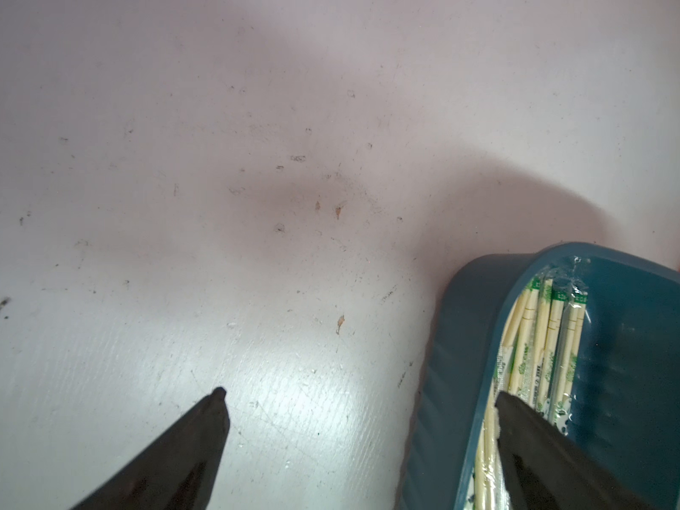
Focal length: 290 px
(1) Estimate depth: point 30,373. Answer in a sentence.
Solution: Point 30,373 is at a depth of 0.140 metres.
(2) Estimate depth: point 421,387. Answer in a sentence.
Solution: Point 421,387 lies at roughly 0.185 metres from the camera.
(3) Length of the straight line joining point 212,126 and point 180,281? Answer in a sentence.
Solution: The segment joining point 212,126 and point 180,281 has a length of 0.075 metres.
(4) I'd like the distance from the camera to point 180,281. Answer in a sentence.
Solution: The z-distance from the camera to point 180,281 is 0.150 metres.
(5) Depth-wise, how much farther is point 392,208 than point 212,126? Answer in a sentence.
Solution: Taking point 212,126 as the reference, point 392,208 is farther away by 0.024 metres.
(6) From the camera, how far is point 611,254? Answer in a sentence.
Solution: Measured from the camera, point 611,254 is 0.134 metres away.
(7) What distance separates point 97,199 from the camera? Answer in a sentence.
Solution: Along the camera's viewing axis, point 97,199 is 0.140 metres out.
